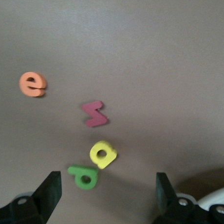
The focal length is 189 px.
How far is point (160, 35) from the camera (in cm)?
18.5
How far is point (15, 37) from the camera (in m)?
0.200
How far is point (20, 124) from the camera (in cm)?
21.4
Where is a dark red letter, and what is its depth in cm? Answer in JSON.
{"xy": [94, 114], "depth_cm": 19.5}
